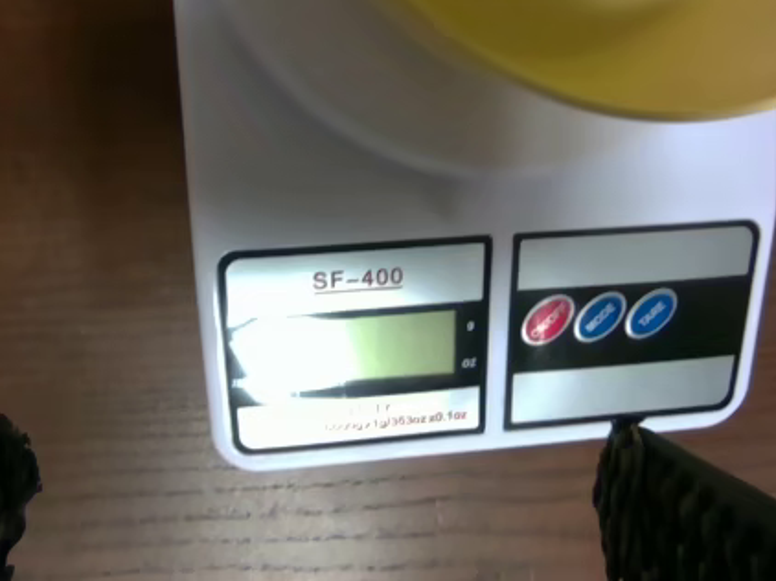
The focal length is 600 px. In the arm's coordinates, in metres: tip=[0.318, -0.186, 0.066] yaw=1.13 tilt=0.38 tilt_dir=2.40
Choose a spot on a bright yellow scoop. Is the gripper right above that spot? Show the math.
Bright yellow scoop: at (670, 19)
Where the gripper would land: (291, 362)
Offset right in the image: about 0.077 m
Offset up in the image: about 0.080 m
Image right, in the arm's axes = (cos(yaw), sin(yaw)) = (cos(1.13), sin(1.13)) = (0.427, 0.904)
Image up, in the arm's axes = (-sin(yaw), cos(yaw)) = (-0.904, 0.427)
Move = offset right * image right + offset up * image up = 0.077 * (0.427, 0.904) + 0.080 * (-0.904, 0.427) = (-0.039, 0.104) m
Goal = tip + move = (0.318, -0.186) + (-0.039, 0.104) = (0.279, -0.082) m
Distance to move = sqrt((-0.039)^2 + 0.104^2) = 0.111 m
Lined up (within 0.02 m)? 0.111 >= 0.02, so no
